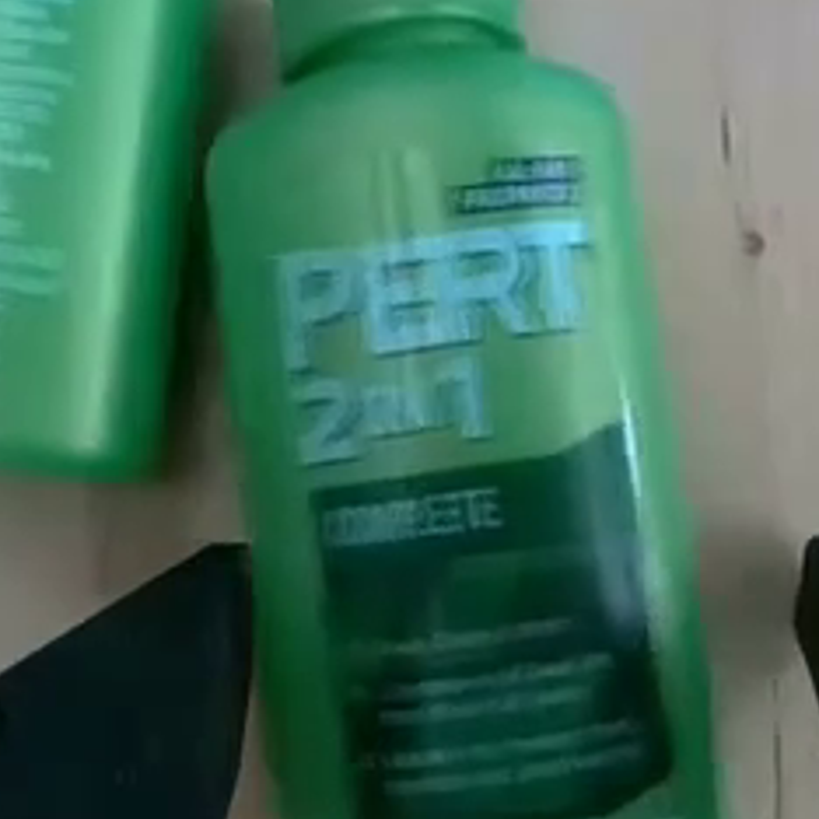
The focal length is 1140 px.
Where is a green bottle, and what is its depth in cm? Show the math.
Pixel: (477, 617)
Edges: (248, 467), (669, 419)
Apparent span = √((669 − 248)² + (467 − 419)²) = 424 px
Real span ≈ 3.4 cm
Depth = focal length × real span / apparent span = 1140 × 3.4 / 424 = 9.1 cm
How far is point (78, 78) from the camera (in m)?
0.097
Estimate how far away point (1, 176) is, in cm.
9.4
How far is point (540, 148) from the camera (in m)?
0.090
